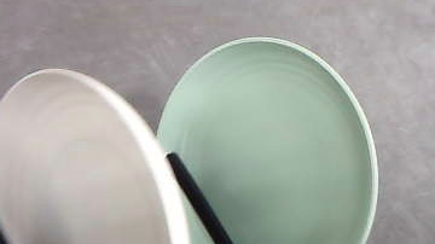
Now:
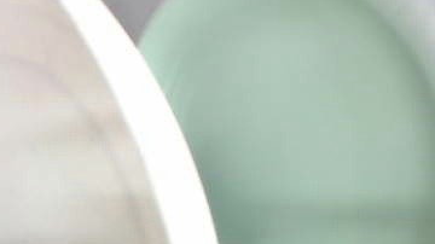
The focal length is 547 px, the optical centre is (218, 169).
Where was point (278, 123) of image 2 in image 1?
[263, 143]
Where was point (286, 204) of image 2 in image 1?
[271, 196]
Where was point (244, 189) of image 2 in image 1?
[243, 189]
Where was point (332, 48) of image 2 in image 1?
[294, 92]
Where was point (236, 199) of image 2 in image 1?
[238, 197]
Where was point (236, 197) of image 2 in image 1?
[237, 195]
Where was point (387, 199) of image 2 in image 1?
[331, 183]
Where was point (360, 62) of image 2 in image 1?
[310, 99]
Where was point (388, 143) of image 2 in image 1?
[330, 148]
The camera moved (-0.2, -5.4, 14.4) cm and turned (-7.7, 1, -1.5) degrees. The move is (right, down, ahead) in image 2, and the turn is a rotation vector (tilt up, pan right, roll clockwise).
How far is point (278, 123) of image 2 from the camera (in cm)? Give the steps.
Same point in image 1: (263, 143)
Lens distortion: small
Corrected for the turn = (263, 143) rotated by (7.7, -1, 1.5) degrees = (256, 70)
Disparity in y = 70 - 123 = -53 px
Pixels from centre = 70 - 169 = -99 px
Depth = (focal length * move down - pixels from centre * move ahead) / disparity = (547 * (-5.4) - (-99) * 14.4) / (-53) = (-2953.8 - (-1425.6)) / (-53) = -1528.2 / (-53) = 28.8 cm
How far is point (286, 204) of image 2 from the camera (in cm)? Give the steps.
Same point in image 1: (271, 196)
Lens distortion: small
Corrected for the turn = (271, 196) rotated by (7.7, -1, 1.5) degrees = (262, 124)
Disparity in y = 124 - 204 = -80 px
Pixels from centre = 124 - 169 = -45 px
Depth = (focal length * move down - pixels from centre * move ahead) / disparity = (547 * (-5.4) - (-45) * 14.4) / (-80) = (-2953.8 - (-648)) / (-80) = -2305.8 / (-80) = 28.8 cm
